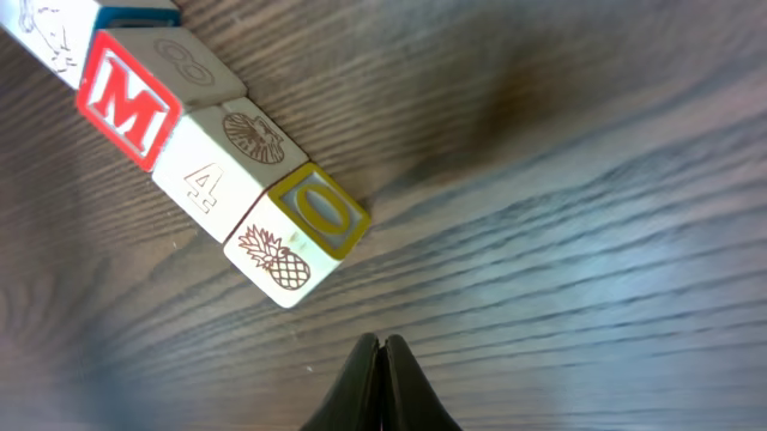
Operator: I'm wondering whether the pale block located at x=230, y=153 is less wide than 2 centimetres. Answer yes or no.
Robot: No
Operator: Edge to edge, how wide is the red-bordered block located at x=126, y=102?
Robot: 3 centimetres
